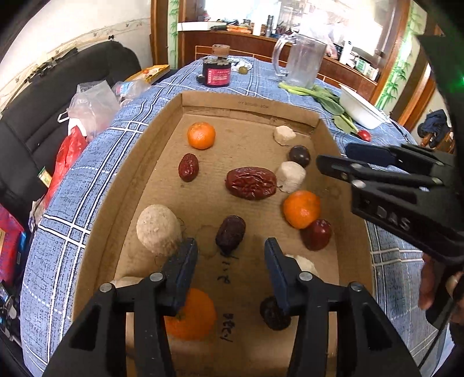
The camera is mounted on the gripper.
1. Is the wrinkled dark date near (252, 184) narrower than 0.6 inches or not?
No.
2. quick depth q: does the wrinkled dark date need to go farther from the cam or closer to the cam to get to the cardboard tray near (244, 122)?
Farther.
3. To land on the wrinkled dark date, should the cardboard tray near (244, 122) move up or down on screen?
Down.
